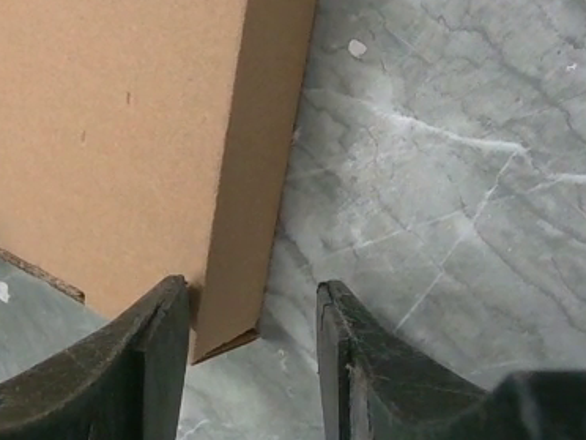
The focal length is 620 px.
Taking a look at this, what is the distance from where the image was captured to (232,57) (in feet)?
0.439

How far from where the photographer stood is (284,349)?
0.578ft

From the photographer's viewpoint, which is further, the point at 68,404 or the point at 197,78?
the point at 197,78

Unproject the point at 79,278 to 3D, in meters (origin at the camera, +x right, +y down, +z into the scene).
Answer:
(-0.059, 0.016, 0.170)

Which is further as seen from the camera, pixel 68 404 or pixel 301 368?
pixel 301 368

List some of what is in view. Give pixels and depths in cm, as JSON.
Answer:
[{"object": "box", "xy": [93, 62], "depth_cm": 15.6}]

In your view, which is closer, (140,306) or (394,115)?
(140,306)

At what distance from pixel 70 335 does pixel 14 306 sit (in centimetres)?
3.5

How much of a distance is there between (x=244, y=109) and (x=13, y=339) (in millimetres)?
167

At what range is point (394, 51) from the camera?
0.147 meters

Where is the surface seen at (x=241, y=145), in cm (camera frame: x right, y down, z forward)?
(-1.2, -1.7, 14.4)

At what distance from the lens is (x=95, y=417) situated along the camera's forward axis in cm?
7.4

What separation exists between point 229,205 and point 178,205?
12 mm

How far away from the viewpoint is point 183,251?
14.9cm

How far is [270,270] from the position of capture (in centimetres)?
17.5

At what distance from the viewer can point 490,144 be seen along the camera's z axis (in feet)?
0.452

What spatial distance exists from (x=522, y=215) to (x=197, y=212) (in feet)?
0.239

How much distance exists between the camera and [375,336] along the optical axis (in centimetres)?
10.4
